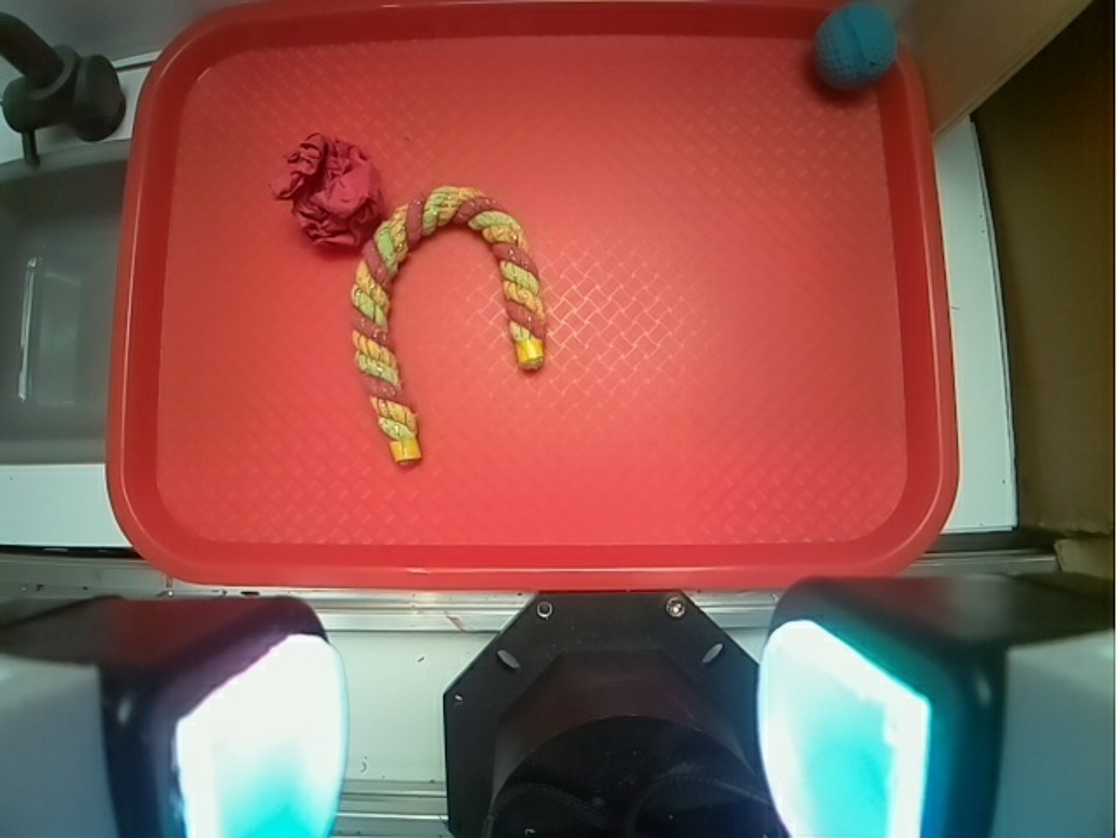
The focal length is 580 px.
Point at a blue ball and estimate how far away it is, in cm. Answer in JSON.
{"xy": [859, 42], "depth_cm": 25.9}
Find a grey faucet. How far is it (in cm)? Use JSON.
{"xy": [51, 88], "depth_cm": 26.8}
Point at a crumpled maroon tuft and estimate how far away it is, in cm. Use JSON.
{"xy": [328, 189], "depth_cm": 25.6}
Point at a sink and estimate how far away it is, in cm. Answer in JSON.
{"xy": [51, 330], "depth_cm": 29.5}
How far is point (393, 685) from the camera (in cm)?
27.5
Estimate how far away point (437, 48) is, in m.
0.29
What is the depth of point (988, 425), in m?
0.28
